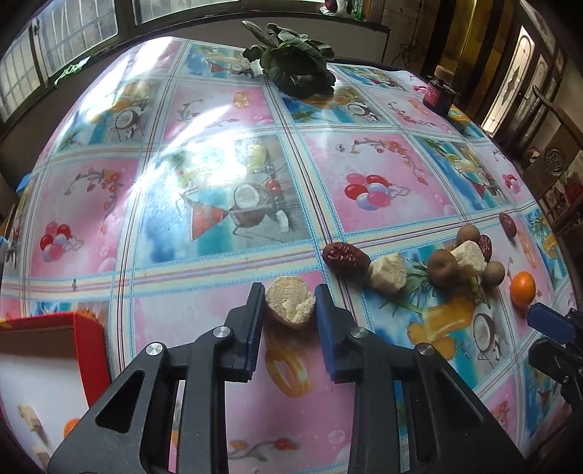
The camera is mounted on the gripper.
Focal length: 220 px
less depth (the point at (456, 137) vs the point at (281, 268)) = the point at (281, 268)
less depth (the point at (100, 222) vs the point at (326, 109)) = the point at (100, 222)
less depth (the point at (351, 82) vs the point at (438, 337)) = the point at (438, 337)
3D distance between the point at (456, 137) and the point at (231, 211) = 36.2 cm
